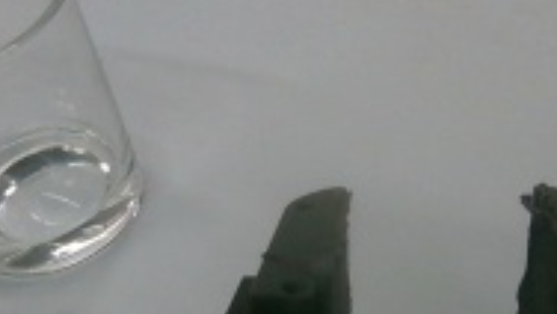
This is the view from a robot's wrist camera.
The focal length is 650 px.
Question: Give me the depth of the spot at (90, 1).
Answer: 13.5 inches

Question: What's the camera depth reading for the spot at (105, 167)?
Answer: 8.5 inches

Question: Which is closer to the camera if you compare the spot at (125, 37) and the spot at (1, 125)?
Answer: the spot at (1, 125)

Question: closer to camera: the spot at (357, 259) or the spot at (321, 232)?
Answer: the spot at (321, 232)

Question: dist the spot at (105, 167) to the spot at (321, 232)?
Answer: 5.6 inches

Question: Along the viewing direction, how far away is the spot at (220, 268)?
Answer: 8.6 inches

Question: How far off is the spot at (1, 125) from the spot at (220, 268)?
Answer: 3.1 inches

